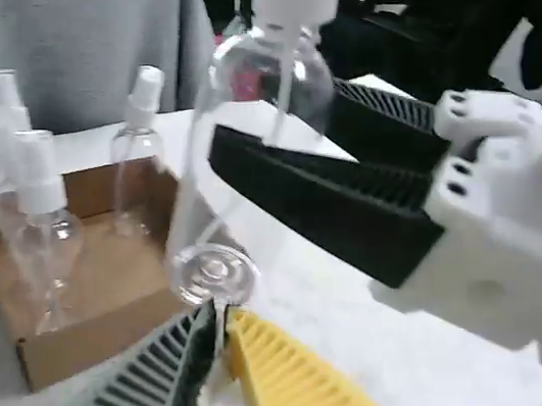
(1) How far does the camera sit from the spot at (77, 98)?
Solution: Depth: 51.7 cm.
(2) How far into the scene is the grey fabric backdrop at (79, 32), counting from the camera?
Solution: The depth is 48.3 cm.
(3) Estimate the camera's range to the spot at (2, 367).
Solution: About 28.8 cm.
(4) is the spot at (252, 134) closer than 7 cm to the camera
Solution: no
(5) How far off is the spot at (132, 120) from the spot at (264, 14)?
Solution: Approximately 22.7 cm.
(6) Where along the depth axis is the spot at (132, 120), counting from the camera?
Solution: Maybe 34.2 cm.
